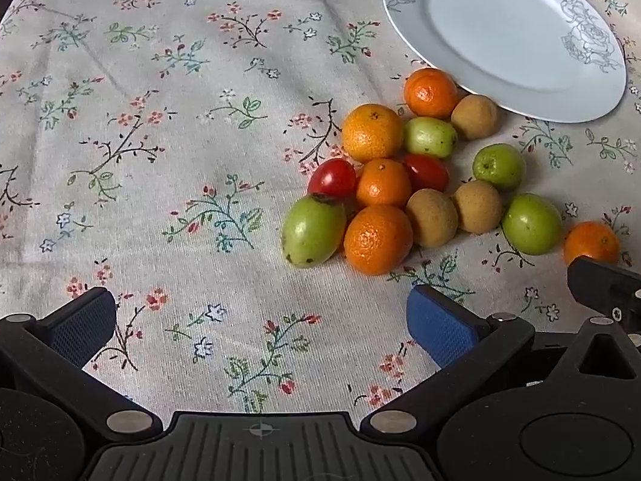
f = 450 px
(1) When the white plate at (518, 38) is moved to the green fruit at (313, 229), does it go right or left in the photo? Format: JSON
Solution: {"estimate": "left"}
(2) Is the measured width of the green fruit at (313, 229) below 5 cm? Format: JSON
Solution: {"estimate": true}
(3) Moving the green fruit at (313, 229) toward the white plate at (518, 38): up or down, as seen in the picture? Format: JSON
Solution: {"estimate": "up"}
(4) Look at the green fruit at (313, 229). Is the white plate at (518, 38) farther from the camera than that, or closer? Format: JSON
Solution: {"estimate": "farther"}
